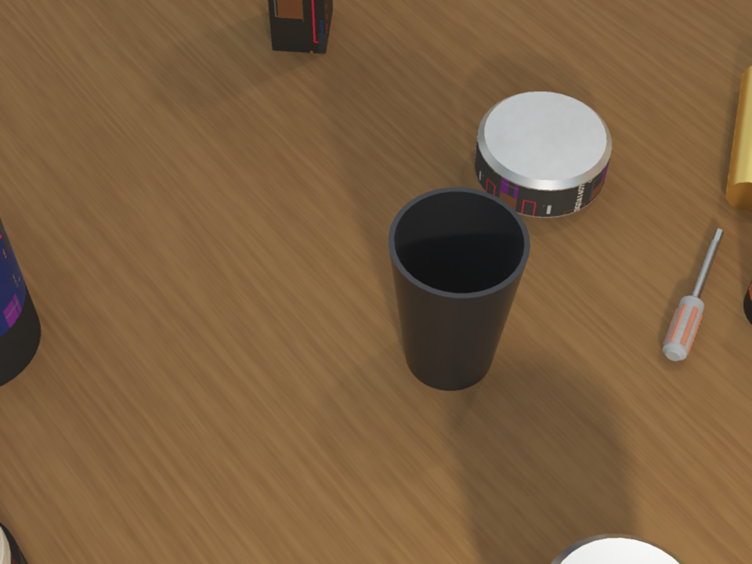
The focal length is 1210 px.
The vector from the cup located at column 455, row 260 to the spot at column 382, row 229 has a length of 9 centimetres.
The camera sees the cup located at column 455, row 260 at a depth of 68 centimetres.
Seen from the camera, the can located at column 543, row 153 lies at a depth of 76 centimetres.
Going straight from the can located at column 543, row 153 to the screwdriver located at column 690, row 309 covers 13 centimetres.
